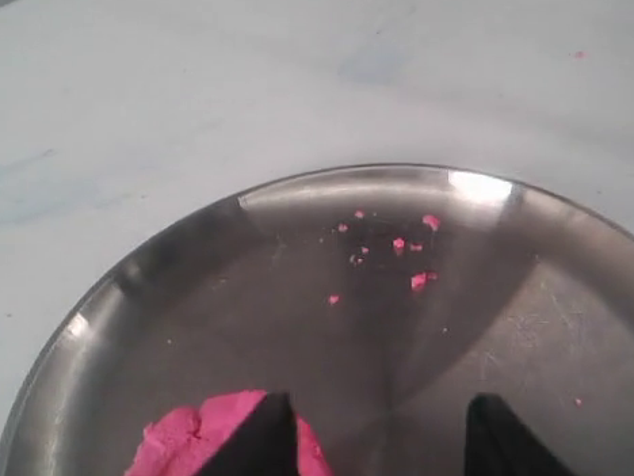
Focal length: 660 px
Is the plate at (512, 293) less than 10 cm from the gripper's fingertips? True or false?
False.
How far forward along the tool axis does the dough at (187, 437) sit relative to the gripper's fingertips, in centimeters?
8.2
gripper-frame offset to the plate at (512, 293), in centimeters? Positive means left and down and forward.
[-5.8, +4.0, +16.4]
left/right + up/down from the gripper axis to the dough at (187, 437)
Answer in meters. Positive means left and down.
[+0.062, +0.056]
